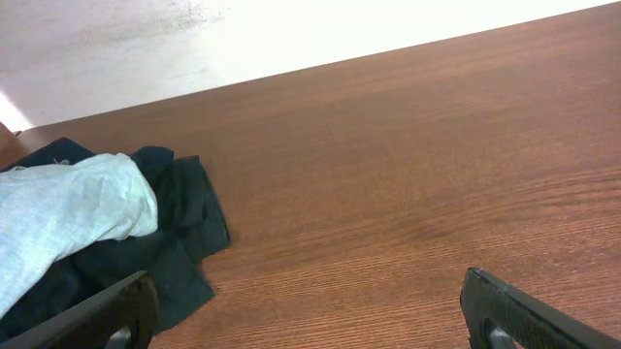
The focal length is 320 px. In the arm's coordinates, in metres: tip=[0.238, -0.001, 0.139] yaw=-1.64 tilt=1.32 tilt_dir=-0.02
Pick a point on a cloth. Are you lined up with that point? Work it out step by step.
Cloth: pixel (84, 203)
Where the gripper would land if it went straight down: below the picture
Offset right in the picture ≈ -0.211 m
Offset up in the picture ≈ 0.138 m
Picture right, in the arm's axes = (cos(yaw), sin(yaw)) = (cos(-1.64), sin(-1.64)) = (-0.069, -0.998)
Picture up, in the arm's axes = (-sin(yaw), cos(yaw)) = (0.998, -0.069)
Move = offset right · picture right + offset up · picture up = -0.211 · (-0.069, -0.998) + 0.138 · (0.998, -0.069) = (0.152, 0.201) m
Target = tip + move = (0.238, -0.001) + (0.152, 0.201) = (0.390, 0.200) m
Length of the move = √(0.152² + 0.201²) = 0.252 m
Lined up (within 0.02 m)? 0.252 ≥ 0.02, so no
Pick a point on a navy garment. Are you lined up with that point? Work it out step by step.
Navy garment: pixel (167, 252)
Where the gripper would land if it went straight down: below the picture
Offset right in the picture ≈ -0.161 m
Offset up in the picture ≈ 0.125 m
Picture right, in the arm's axes = (cos(yaw), sin(yaw)) = (cos(-1.64), sin(-1.64)) = (-0.069, -0.998)
Picture up, in the arm's axes = (-sin(yaw), cos(yaw)) = (0.998, -0.069)
Move = offset right · picture right + offset up · picture up = -0.161 · (-0.069, -0.998) + 0.125 · (0.998, -0.069) = (0.136, 0.152) m
Target = tip + move = (0.238, -0.001) + (0.136, 0.152) = (0.374, 0.151) m
Length of the move = √(0.136² + 0.152²) = 0.204 m
Lined up (within 0.02 m)? 0.204 ≥ 0.02, so no
